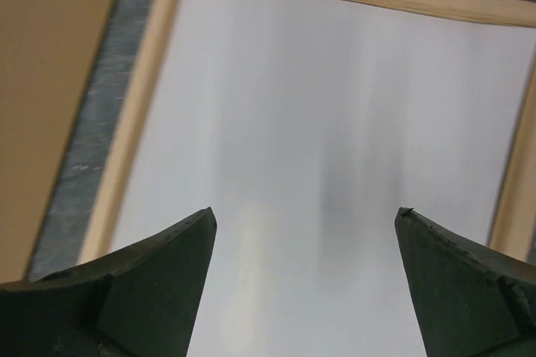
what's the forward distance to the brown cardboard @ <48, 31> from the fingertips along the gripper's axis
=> ~23.4 centimeters
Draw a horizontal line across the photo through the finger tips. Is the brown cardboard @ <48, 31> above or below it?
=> above
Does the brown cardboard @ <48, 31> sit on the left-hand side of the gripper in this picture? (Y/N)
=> Y
